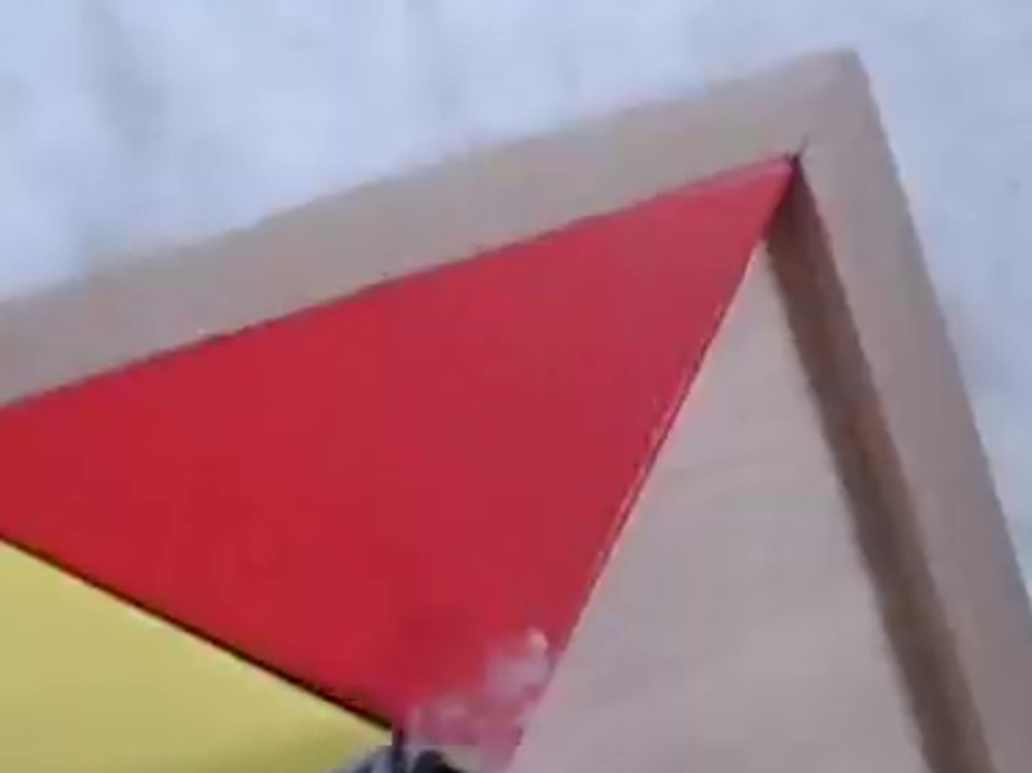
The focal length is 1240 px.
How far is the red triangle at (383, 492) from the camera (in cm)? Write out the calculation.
Real span ≈ 3.8 cm
Edges: (323, 303), (447, 692)
Span in the image = √((447 − 323)² + (692 − 303)²) = 408 px
Distance from the camera = focal length × real span / span in the image = 1240 × 3.8 / 408 = 11.5 cm
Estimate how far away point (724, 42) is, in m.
0.127
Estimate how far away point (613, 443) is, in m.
0.117
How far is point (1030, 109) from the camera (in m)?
0.131
